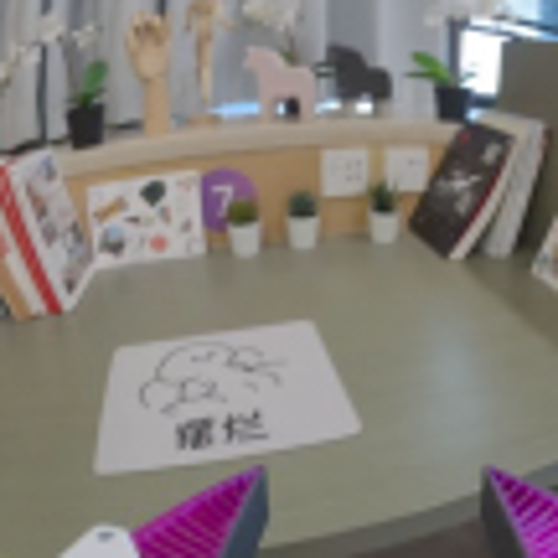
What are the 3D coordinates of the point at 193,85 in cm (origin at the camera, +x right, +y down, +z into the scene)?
(-22.9, -47.7, 104.1)

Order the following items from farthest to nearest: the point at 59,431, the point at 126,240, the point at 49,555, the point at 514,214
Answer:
the point at 126,240
the point at 514,214
the point at 59,431
the point at 49,555

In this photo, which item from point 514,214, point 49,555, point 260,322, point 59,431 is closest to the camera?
point 49,555

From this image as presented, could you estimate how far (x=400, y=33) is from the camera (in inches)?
41.65

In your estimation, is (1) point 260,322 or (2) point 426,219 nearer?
(1) point 260,322

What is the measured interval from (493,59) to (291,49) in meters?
0.773

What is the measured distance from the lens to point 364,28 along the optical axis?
3.406ft

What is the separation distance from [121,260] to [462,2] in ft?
2.609

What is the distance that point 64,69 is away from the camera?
92.9 centimetres

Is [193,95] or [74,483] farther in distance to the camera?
[193,95]

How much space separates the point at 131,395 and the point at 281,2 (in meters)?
0.774

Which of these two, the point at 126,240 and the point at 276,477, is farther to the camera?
the point at 126,240

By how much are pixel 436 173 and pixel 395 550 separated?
921mm

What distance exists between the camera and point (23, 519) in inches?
12.50

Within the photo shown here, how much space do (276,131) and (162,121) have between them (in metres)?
0.217

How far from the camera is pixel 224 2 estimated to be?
0.982 m

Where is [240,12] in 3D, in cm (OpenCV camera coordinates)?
(-13.2, -68.8, 102.9)

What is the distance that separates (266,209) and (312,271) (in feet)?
0.554

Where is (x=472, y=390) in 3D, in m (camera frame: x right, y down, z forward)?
(0.200, 0.117, 0.433)

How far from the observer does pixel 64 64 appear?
0.931 meters

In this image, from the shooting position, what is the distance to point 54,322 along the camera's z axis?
632mm

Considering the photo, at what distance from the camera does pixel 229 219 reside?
78.7 cm

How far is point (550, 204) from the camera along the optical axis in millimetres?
665
